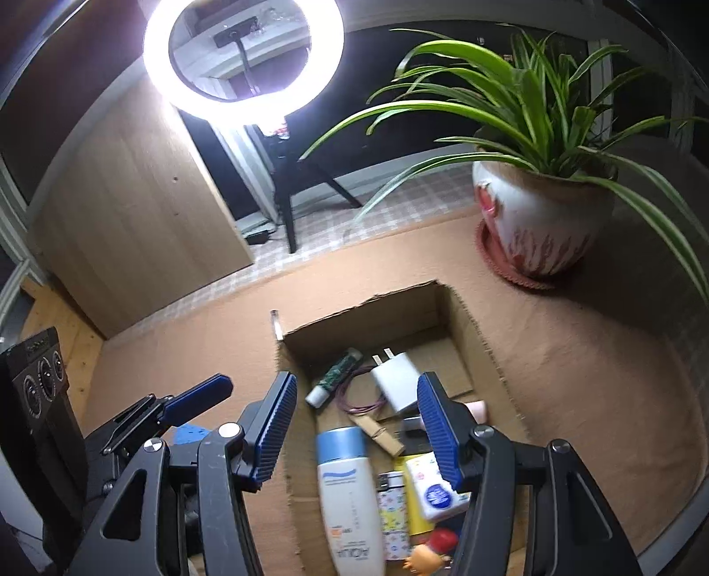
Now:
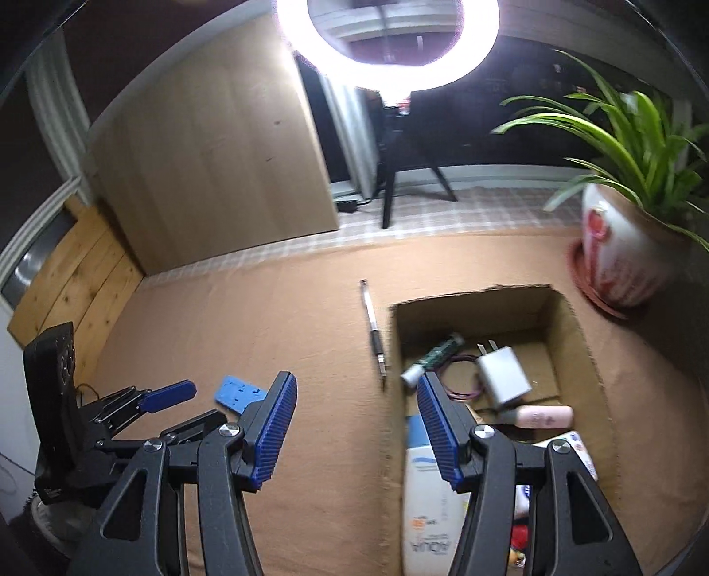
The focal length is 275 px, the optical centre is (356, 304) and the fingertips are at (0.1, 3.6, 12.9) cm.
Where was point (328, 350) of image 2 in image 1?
[251, 383]
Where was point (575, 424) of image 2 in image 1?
[491, 419]
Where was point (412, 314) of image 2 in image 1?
[306, 340]
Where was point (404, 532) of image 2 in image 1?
[329, 540]
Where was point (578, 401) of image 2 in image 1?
[488, 395]
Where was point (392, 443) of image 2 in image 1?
[291, 463]
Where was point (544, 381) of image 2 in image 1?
[453, 378]
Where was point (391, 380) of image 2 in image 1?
[298, 403]
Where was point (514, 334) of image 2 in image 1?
[414, 336]
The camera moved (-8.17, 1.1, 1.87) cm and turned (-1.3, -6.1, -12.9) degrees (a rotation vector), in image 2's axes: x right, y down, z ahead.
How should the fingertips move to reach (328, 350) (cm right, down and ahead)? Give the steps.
Match in image 1: (251, 383)
Lens distortion: too large to triangulate
Depth by eye: about 30.9 cm
Right of the camera = (x - centre x) * depth / focal length = (328 - 356) * 30.9 / 275 = -3.1 cm
Down from the camera = (y - centre y) * depth / focal length = (350 - 304) * 30.9 / 275 = 5.2 cm
Offset = (right, down, depth) - fingertips = (-3.1, 5.2, 30.9) - (0.1, 3.6, 12.9) = (-3.2, 1.6, 18.0) cm
Between the fingers? no
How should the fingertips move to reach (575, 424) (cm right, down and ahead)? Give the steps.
Match in image 1: (491, 419)
Lens distortion: too large to triangulate
Depth by eye: about 16.1 cm
Right of the camera: about 18.9 cm
Down from the camera: about 10.4 cm
Offset = (right, down, depth) - fingertips = (18.9, 10.4, 16.1) - (0.1, 3.6, 12.9) = (18.8, 6.8, 3.2) cm
Between the fingers? no
